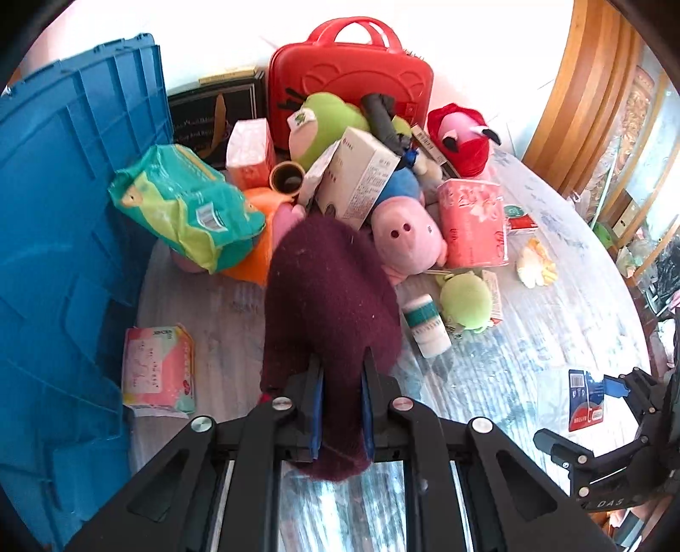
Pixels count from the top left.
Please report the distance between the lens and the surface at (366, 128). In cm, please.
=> 30.4
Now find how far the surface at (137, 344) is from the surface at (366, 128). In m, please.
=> 0.374
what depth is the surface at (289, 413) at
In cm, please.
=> 7.3
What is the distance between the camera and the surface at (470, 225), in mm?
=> 292
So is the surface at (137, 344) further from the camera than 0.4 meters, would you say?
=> No
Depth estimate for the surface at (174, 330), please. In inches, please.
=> 8.5
